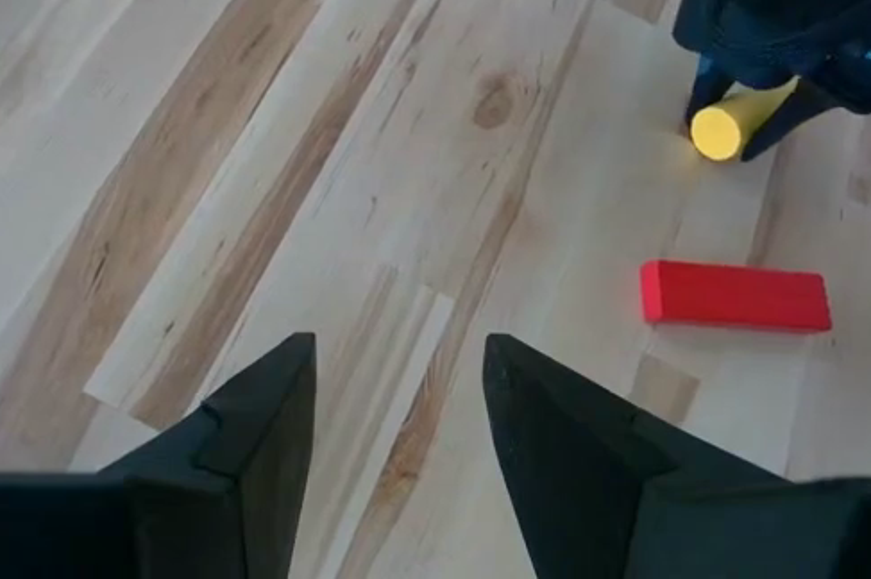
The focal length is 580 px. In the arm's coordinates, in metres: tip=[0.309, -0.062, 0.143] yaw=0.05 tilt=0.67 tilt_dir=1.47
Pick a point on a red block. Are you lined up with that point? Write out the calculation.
Red block: at (696, 293)
Where the gripper would land if lowered vertically: (339, 414)
Error right in the picture ≈ 0.173 m
Error up in the picture ≈ 0.055 m
Picture right, in the arm's axes = (cos(yaw), sin(yaw)) = (cos(0.05), sin(0.05)) = (0.999, 0.050)
Picture up, in the arm's axes = (-sin(yaw), cos(yaw)) = (-0.050, 0.999)
Move = error right × picture right + error up × picture up = 0.173 × (0.999, 0.050) + 0.055 × (-0.050, 0.999) = (0.170, 0.064) m
Goal = tip + move = (0.309, -0.062) + (0.170, 0.064) = (0.479, 0.002) m
Distance to move = √(0.170² + 0.064²) = 0.182 m
Lined up (within 0.02 m)? 0.182 ≥ 0.02, so no
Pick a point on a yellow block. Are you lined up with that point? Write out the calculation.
Yellow block: at (728, 122)
Where the gripper would land if lowered vertically: (339, 414)
Error right in the picture ≈ 0.194 m
Error up in the picture ≈ 0.141 m
Picture right, in the arm's axes = (cos(yaw), sin(yaw)) = (cos(0.05), sin(0.05)) = (0.999, 0.050)
Picture up, in the arm's axes = (-sin(yaw), cos(yaw)) = (-0.050, 0.999)
Move = error right × picture right + error up × picture up = 0.194 × (0.999, 0.050) + 0.141 × (-0.050, 0.999) = (0.187, 0.151) m
Goal = tip + move = (0.309, -0.062) + (0.187, 0.151) = (0.496, 0.089) m
Distance to move = √(0.187² + 0.151²) = 0.240 m
Lined up (within 0.02 m)? 0.240 ≥ 0.02, so no
